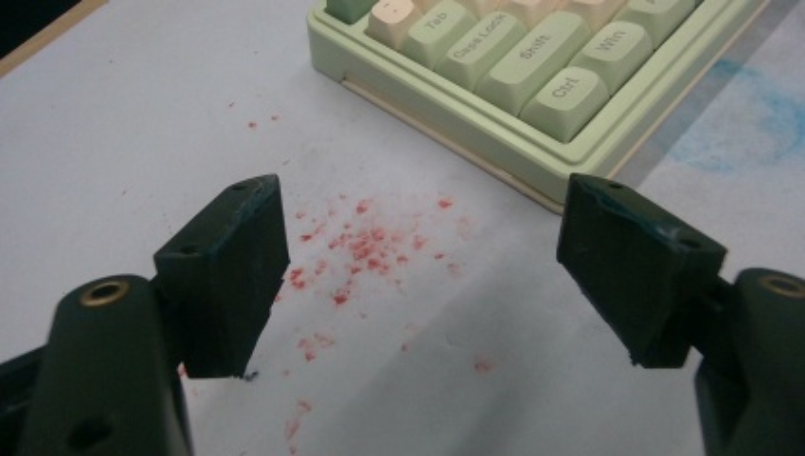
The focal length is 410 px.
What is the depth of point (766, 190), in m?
0.124
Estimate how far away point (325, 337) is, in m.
0.138
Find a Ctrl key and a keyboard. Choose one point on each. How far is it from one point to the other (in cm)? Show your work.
Ctrl key: at (574, 95), depth ≈ 12.3 cm
Keyboard: at (540, 82), depth ≈ 13.2 cm
Offset in the image plane ≈ 1.0 cm
Depth offset = 13.2 − 12.3 = 0.9 cm
Distance = √(offset in the image plane² + depth offset²) = √(1.0² + 0.9²) = 1.3 cm
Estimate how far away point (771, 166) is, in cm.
12.7
